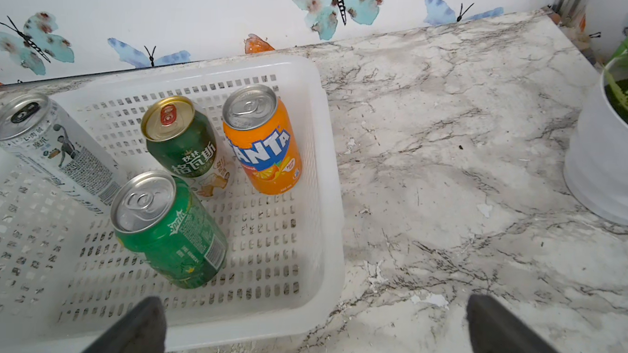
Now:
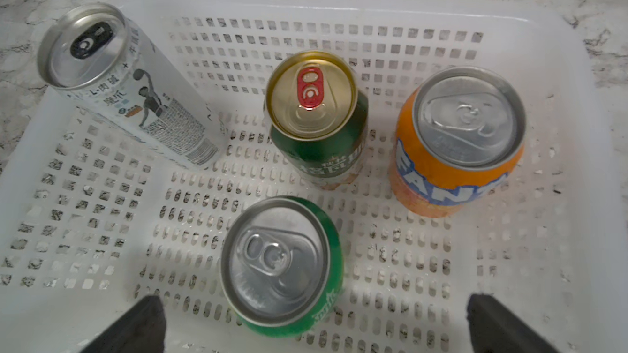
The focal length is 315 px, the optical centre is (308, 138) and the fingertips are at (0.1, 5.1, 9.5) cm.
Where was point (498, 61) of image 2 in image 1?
[289, 88]
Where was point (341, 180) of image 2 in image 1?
[211, 182]
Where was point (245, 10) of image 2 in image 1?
[134, 90]
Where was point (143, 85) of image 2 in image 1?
[60, 134]
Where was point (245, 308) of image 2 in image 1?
[126, 229]
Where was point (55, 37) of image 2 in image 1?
[1, 115]
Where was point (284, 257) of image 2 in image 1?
[149, 198]
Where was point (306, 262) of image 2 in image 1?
[162, 196]
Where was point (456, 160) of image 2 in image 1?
[247, 127]
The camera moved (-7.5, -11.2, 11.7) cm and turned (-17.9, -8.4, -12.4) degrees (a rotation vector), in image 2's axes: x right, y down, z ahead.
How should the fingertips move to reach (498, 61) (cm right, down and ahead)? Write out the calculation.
Same point in image 1: (289, 88)
Lens distortion: small
Corrected for the turn = (289, 88) rotated by (17.9, 8.4, 12.4) degrees = (360, -20)
Disparity in x = 360 - 498 = -138 px
Pixels from centre = 360 - 308 = 52 px
Depth = (focal length * move right - pixels from centre * move ahead) / disparity = (315 * (-7.5) - 52 * 11.7) / (-138) = (-2362.5 - 608.4) / (-138) = -2970.9 / (-138) = 21.5 cm
Right of the camera ≈ 13.0 cm
Down from the camera ≈ -4.9 cm
From the fingertips = (right, down, depth) - fingertips = (13.0, -4.9, 21.5) - (0.1, 5.1, 9.5) = (12.9, -10.0, 12.0) cm
Between the fingers? no
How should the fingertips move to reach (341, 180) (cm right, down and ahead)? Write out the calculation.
Same point in image 1: (211, 182)
Lens distortion: small
Corrected for the turn = (211, 182) rotated by (17.9, 8.4, 12.4) degrees = (262, 67)
Disparity in y = 67 - 180 = -113 px
Pixels from centre = 67 - 138 = -71 px
Depth = (focal length * move down - pixels from centre * move ahead) / disparity = (315 * (-11.2) - (-71) * 11.7) / (-113) = (-3528 - (-830.7)) / (-113) = -2697.3 / (-113) = 23.9 cm
Right of the camera ≈ 2.5 cm
Down from the camera ≈ 3.0 cm
From the fingertips = (right, down, depth) - fingertips = (2.5, 3.0, 23.9) - (0.1, 5.1, 9.5) = (2.4, -2.1, 14.4) cm
Between the fingers? no
